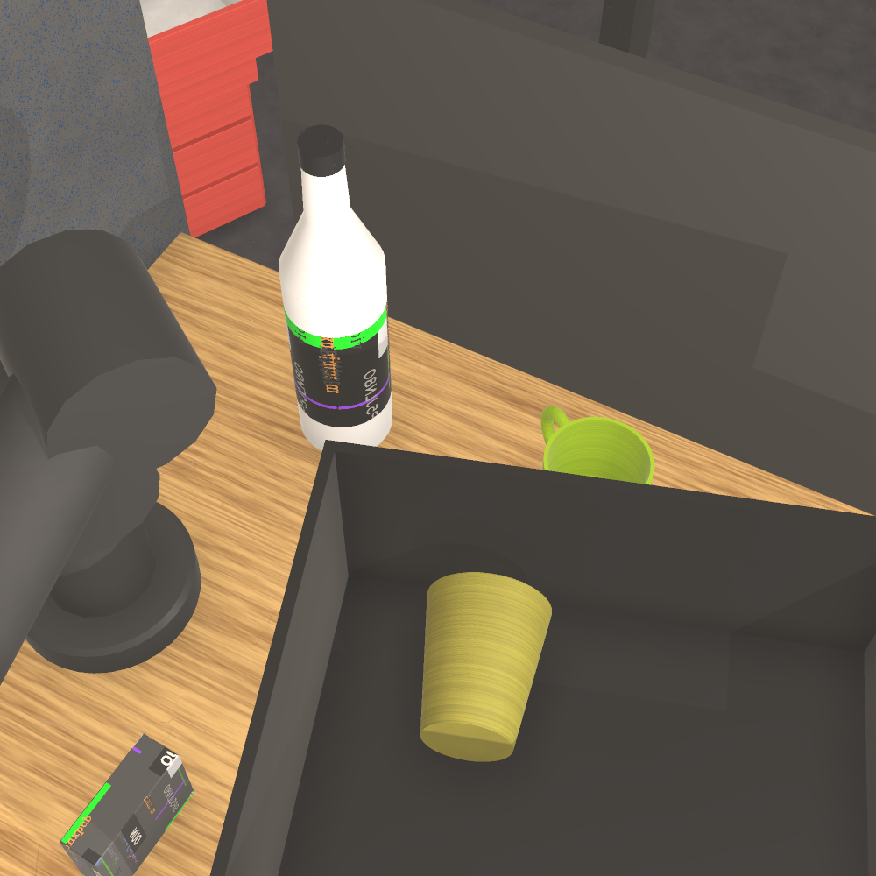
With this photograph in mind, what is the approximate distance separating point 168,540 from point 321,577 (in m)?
0.158

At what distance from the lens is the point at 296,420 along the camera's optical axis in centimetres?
108.6

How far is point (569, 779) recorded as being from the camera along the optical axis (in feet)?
2.978

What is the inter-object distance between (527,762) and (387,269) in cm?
68.0

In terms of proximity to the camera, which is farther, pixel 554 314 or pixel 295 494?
pixel 554 314

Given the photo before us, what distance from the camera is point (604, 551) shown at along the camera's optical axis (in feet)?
2.980

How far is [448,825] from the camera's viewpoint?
88.9 cm

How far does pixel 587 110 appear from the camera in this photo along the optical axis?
3.733ft

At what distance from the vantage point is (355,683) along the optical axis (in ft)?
3.111

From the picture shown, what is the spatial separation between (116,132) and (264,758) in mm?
542

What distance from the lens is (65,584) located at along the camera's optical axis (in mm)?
905

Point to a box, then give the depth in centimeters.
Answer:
[129,812], 82.8 centimeters

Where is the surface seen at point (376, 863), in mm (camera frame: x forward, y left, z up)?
(874, 41, -282)

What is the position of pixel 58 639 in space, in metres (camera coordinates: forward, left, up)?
(0.933, 0.269, -0.142)

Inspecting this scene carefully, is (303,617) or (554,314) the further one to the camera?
(554,314)

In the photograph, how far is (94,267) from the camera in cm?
77.6

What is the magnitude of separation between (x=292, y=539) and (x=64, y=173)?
0.331 meters

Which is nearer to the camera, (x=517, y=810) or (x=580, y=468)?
(x=517, y=810)
